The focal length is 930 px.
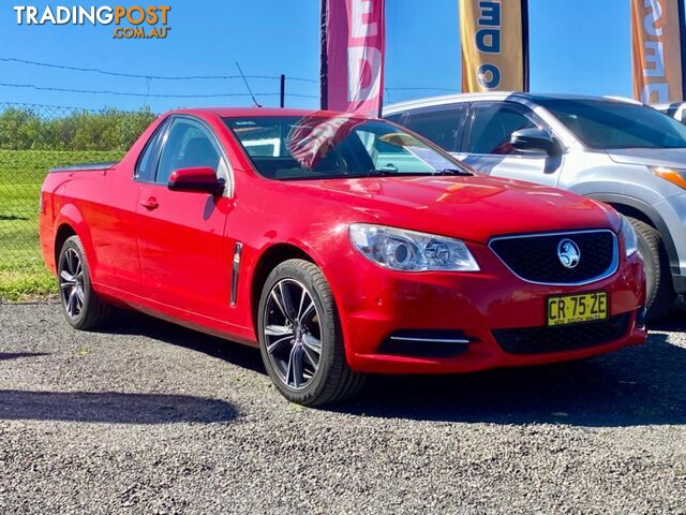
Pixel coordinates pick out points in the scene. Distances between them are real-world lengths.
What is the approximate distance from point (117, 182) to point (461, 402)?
2.94 meters

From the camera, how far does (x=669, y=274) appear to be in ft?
21.3

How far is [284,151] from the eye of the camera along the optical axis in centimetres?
548

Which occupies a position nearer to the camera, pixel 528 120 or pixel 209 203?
pixel 209 203

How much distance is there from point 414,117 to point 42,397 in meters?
4.96

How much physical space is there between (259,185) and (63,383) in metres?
1.57

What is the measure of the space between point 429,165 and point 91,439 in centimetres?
276

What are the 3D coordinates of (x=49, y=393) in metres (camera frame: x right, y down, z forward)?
(-1.57, 0.73, 4.95)

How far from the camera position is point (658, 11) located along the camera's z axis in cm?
1491

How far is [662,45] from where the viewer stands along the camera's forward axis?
1494 centimetres

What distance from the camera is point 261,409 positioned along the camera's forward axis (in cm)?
454

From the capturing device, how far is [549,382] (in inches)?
199

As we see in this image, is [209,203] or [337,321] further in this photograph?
[209,203]

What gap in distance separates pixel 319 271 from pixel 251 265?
53 centimetres

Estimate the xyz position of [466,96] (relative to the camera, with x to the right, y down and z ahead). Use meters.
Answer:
(1.13, -1.47, 8.41)

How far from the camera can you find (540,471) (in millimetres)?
3629

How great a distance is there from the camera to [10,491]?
3.46 meters

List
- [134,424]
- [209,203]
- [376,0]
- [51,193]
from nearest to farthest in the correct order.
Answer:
[134,424], [209,203], [51,193], [376,0]

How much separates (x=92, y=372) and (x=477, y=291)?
2483 millimetres

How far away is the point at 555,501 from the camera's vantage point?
333 cm

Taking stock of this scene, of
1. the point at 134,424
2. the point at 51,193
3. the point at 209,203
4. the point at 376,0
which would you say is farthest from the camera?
the point at 376,0

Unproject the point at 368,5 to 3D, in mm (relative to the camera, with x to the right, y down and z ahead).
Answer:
(285, -2840, 10461)

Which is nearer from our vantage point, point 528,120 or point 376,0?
point 528,120
